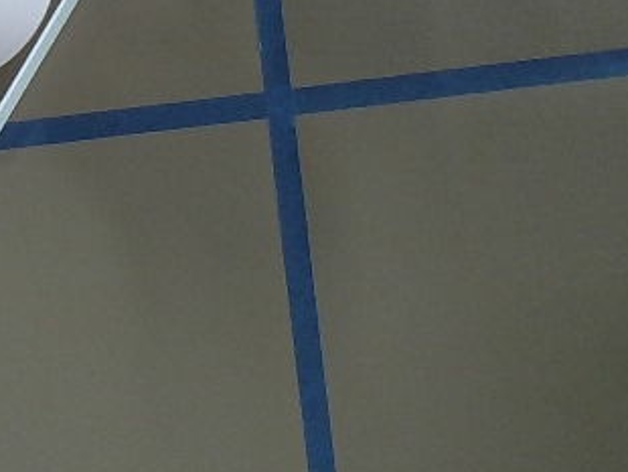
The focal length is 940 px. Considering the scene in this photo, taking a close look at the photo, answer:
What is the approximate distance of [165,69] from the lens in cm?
34.5

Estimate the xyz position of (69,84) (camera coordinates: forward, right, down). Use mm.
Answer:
(342, -90, -57)

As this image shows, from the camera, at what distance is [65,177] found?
1.121 feet

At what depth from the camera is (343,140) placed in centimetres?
35.1

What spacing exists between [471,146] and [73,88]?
14.8 cm

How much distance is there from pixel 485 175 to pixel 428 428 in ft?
0.311

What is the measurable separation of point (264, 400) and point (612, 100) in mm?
167

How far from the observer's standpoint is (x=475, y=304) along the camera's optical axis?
1.162 feet

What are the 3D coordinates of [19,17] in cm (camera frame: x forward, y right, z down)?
(24.5, -7.9, -5.9)

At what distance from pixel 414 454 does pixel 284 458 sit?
0.155 feet

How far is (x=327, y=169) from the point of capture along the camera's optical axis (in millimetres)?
350

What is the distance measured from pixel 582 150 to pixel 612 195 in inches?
0.77

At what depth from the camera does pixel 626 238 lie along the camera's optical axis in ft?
1.178

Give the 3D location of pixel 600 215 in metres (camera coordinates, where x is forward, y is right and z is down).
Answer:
(0.358, 0.103, -0.007)

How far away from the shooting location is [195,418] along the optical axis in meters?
0.345

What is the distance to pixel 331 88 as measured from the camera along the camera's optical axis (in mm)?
350

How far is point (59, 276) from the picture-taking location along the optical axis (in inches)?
13.44

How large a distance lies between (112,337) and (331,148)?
107 mm
